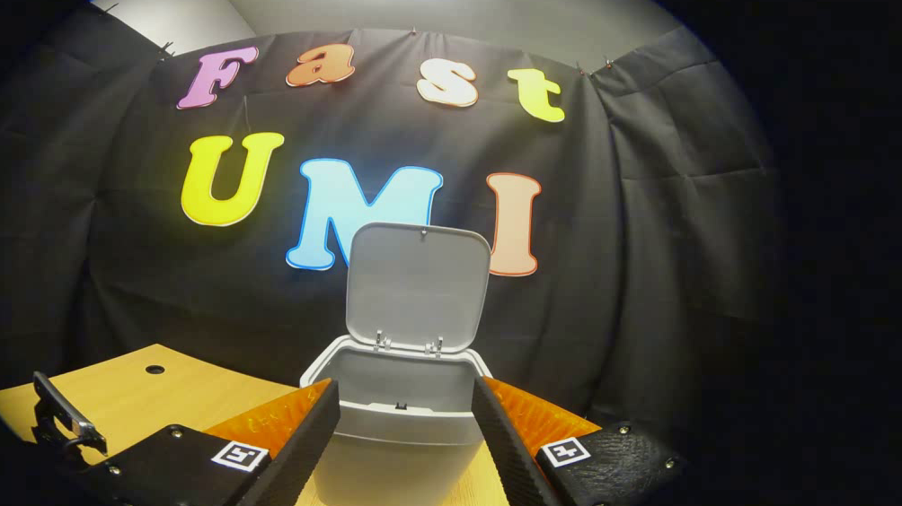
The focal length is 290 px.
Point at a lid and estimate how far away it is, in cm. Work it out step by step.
Position in the image: (420, 265)
Opposite edges: (348, 280), (485, 293)
Size in the image = √((485 - 348)² + (293 - 280)²) = 138 px
Actual size ≈ 18.7 cm
Depth = focal length × actual size / size in the image = 290 × 18.7 / 138 = 39.3 cm
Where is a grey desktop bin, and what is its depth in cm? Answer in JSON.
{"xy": [403, 363], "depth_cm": 38.2}
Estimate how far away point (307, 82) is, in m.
0.624
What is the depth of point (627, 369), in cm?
56.9
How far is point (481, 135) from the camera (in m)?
0.670
